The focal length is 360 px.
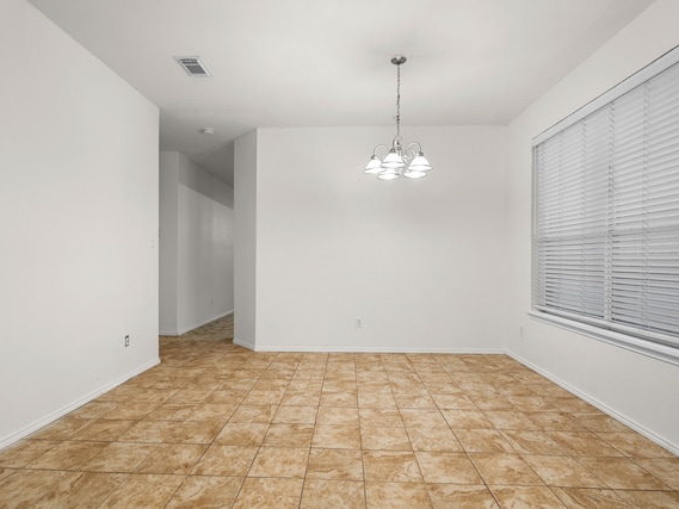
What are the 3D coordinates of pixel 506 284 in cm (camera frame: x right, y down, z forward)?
(216, 39, 468)

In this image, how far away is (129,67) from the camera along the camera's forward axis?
3.30 meters

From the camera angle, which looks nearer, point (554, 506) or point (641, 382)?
point (554, 506)

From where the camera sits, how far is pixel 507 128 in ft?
15.5

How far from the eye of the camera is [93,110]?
3.15 m

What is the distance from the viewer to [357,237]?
479cm

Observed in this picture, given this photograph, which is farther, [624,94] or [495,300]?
[495,300]

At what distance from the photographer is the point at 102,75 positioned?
324cm

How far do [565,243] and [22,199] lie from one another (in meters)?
4.51

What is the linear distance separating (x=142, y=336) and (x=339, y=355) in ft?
7.49

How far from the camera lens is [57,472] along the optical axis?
2037mm

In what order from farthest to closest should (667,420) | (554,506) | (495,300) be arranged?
1. (495,300)
2. (667,420)
3. (554,506)

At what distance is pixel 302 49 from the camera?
301cm

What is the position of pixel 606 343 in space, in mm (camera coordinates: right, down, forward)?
(2130, 714, 2890)

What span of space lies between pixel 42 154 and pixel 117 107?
1.13 meters

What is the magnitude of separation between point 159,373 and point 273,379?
1266 mm

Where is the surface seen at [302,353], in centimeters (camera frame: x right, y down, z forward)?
(-48, 129, 471)

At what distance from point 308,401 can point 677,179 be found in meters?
3.11

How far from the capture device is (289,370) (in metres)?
4.00

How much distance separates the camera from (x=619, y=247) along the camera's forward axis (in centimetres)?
283

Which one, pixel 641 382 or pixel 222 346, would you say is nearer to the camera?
pixel 641 382

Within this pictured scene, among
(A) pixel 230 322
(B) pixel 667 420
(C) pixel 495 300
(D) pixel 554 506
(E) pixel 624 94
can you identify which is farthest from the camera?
(A) pixel 230 322

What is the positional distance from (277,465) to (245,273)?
10.6ft
